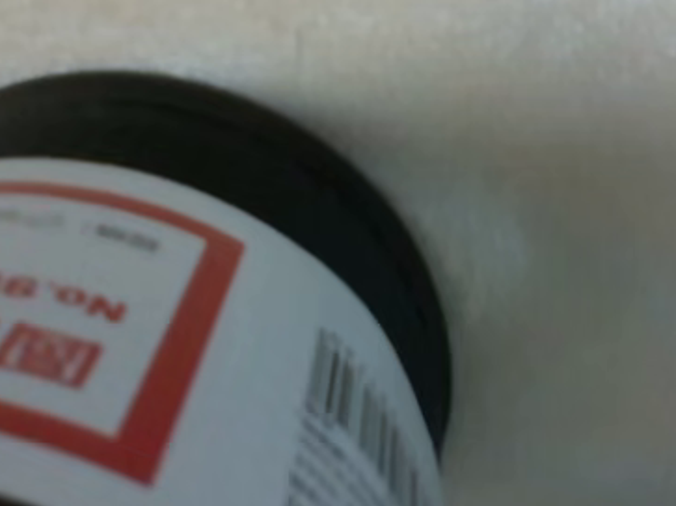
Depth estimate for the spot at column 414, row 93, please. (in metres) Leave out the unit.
0.139
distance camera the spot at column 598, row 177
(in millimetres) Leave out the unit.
142
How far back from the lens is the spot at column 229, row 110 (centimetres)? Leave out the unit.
13.5
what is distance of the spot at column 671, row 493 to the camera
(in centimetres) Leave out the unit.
15.8
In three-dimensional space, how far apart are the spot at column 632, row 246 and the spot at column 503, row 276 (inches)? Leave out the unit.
0.7
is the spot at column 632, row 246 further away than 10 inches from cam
no
